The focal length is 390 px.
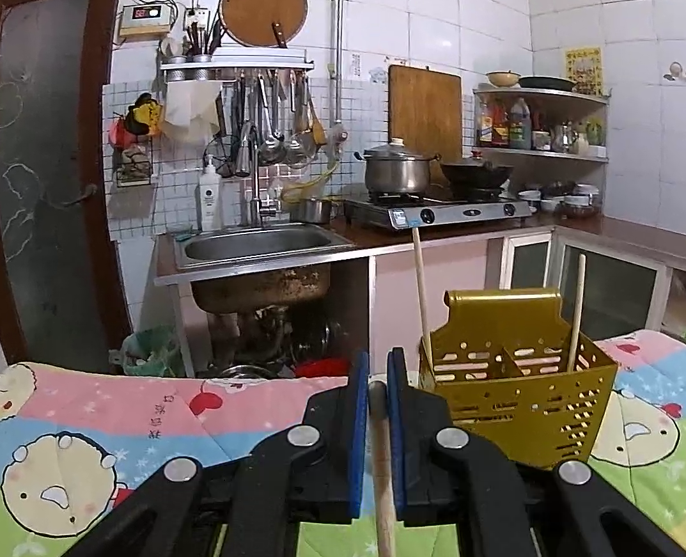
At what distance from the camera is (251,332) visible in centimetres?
153.3

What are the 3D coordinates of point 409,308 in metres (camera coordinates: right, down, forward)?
(0.227, 0.103, 1.341)

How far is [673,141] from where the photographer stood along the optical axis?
1.32 meters

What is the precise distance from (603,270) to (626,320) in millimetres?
225

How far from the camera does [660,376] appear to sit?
0.39m

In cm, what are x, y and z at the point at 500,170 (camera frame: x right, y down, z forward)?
(64.2, -44.2, 148.5)

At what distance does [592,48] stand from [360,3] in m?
1.31

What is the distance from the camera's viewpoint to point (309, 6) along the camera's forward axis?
1.39 m

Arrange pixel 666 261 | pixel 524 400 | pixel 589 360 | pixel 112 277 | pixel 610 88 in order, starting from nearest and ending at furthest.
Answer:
pixel 524 400
pixel 589 360
pixel 666 261
pixel 112 277
pixel 610 88

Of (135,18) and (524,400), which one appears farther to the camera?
(135,18)

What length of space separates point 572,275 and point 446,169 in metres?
0.71

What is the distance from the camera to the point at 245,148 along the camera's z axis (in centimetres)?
117.0

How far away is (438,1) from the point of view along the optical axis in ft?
5.32

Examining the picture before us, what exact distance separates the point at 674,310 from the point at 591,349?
1.31 meters

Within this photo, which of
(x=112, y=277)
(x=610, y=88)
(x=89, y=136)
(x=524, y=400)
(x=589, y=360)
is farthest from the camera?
(x=610, y=88)

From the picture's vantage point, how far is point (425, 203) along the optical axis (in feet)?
4.55

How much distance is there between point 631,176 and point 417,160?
1.25 m

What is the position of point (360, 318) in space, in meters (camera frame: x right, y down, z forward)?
(0.058, 0.131, 1.289)

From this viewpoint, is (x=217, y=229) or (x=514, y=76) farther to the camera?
(x=514, y=76)

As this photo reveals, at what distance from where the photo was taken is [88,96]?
3.753 feet

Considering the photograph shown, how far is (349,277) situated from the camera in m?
1.28

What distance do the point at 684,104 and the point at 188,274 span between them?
2.17 meters

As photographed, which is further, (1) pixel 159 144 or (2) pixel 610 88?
(2) pixel 610 88
